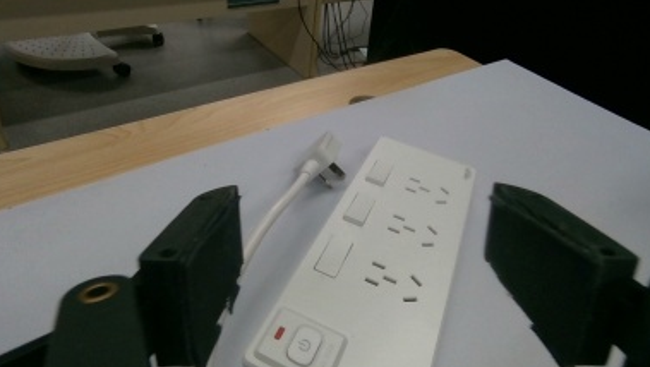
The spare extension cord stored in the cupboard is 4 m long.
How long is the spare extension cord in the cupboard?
The spare extension cord is 4 m long.
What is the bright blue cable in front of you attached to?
The cable is white, not blue.
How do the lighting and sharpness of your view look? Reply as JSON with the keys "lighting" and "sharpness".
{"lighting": "dim", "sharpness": "slightly soft"}
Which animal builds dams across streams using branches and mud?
Beavers build dams across streams using branches and mud.
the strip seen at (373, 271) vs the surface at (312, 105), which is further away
Farther: the surface at (312, 105)
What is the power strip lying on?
A table with a pale surface.
